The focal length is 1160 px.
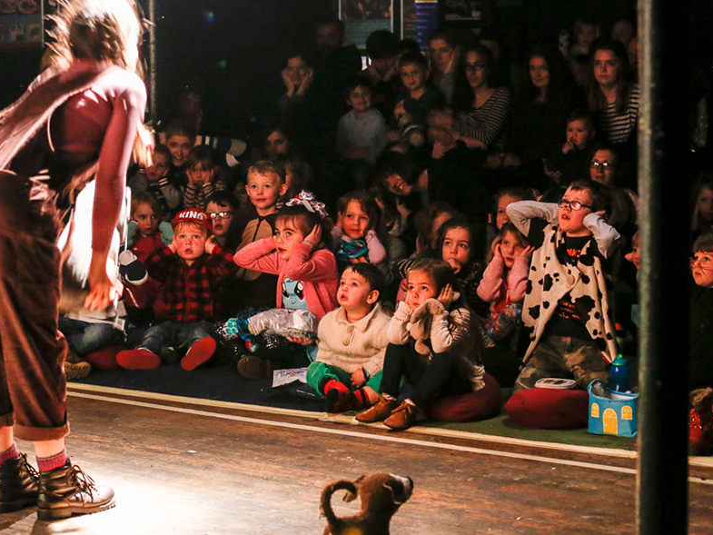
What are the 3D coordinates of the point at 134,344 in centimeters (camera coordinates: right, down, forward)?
(-127, 44, 662)

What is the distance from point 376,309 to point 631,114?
6.59 ft

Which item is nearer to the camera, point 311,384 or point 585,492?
point 585,492

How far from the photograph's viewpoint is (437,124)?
7078 millimetres

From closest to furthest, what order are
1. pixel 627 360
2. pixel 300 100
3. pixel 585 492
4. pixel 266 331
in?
pixel 585 492, pixel 627 360, pixel 266 331, pixel 300 100

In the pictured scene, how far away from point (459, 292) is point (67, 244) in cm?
216

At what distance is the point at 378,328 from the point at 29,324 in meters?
2.15

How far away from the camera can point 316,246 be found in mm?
6094

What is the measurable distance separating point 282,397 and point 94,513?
1.94 meters

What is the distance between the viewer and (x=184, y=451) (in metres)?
4.65

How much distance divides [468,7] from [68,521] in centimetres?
553

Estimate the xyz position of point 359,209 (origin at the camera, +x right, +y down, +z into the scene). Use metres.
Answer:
(0.01, -0.31, 6.30)

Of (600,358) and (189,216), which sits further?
(189,216)

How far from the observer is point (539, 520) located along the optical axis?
12.4 ft

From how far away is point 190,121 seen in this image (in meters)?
7.83

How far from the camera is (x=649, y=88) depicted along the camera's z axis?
5.25 feet

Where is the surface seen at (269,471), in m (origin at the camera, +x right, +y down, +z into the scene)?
(-0.33, 0.76, 4.35)

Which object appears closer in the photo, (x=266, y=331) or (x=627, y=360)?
(x=627, y=360)

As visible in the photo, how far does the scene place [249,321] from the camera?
20.4 feet

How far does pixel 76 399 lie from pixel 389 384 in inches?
62.1

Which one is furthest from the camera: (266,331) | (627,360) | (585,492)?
(266,331)

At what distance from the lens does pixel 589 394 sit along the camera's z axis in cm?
505

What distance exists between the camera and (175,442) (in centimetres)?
481
